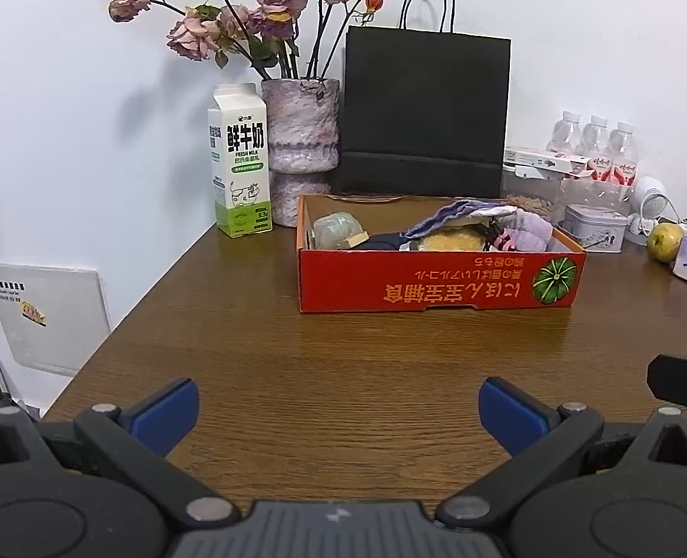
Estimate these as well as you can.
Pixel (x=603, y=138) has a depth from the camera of 681 millimeters.
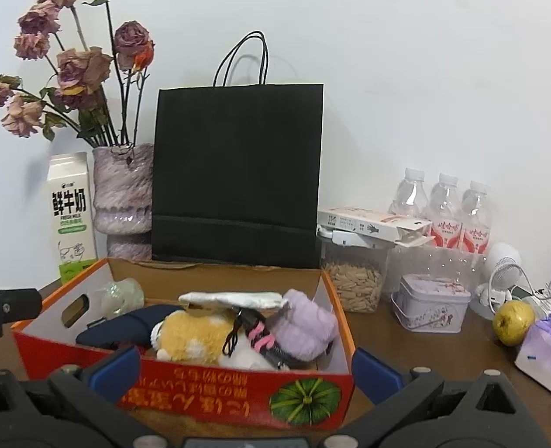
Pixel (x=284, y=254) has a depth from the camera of 456 millimeters.
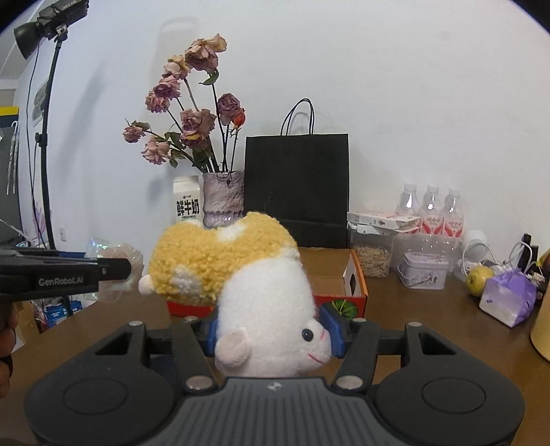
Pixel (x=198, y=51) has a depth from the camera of 343 millimeters.
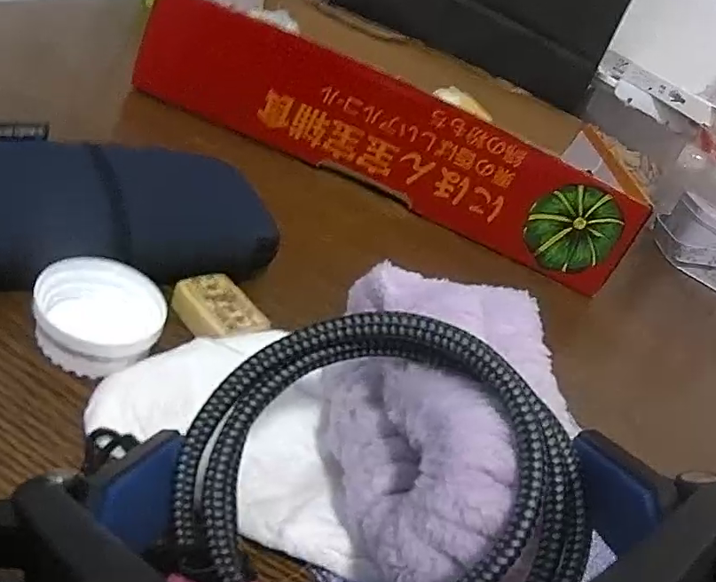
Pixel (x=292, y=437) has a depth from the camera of 170 millimeters.
